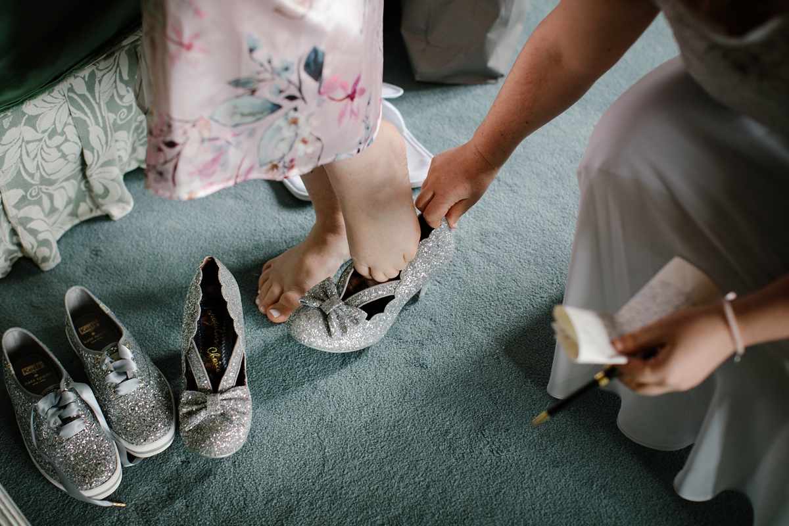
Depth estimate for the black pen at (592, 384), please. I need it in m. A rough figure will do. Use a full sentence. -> In this image, the depth of the black pen at (592, 384) is roughly 0.51 m.
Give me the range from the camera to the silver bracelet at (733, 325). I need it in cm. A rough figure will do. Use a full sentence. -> The z-distance from the camera to the silver bracelet at (733, 325) is 48 cm.
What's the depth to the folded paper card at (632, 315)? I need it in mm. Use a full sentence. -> The estimated depth of the folded paper card at (632, 315) from the camera is 539 mm.
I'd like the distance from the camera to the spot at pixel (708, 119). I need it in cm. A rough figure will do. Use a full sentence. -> The distance between the lens and the spot at pixel (708, 119) is 59 cm.
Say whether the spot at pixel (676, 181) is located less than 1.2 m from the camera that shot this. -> yes
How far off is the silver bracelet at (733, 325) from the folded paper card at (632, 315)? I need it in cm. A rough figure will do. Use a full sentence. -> The distance from the folded paper card at (632, 315) to the silver bracelet at (733, 325) is 8 cm.
